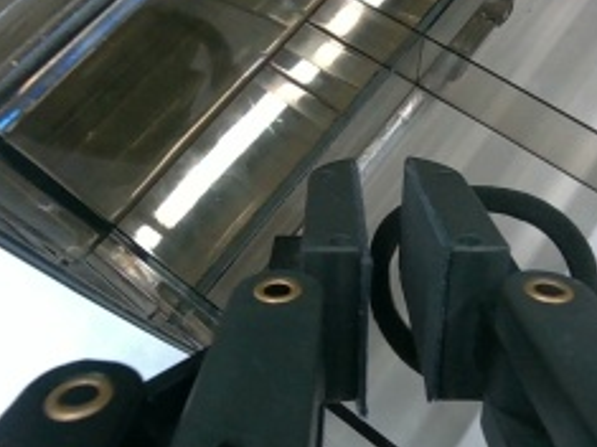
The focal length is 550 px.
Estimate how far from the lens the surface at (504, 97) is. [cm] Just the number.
16.9
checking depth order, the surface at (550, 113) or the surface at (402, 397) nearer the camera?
surface at (402, 397)
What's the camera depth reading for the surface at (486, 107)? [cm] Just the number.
16.9
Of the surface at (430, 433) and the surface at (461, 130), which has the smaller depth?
surface at (430, 433)
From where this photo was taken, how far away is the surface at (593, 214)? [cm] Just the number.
14.9
